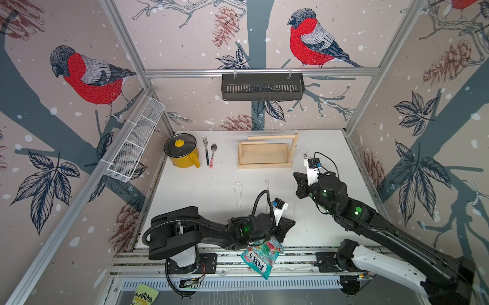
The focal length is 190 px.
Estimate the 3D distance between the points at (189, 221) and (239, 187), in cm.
48.6
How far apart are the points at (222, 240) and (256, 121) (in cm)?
82.3
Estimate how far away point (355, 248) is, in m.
0.65
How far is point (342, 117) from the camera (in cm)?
120.2
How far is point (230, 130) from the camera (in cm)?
126.7
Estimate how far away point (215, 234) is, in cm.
51.6
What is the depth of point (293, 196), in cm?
93.9
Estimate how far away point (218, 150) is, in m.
1.14
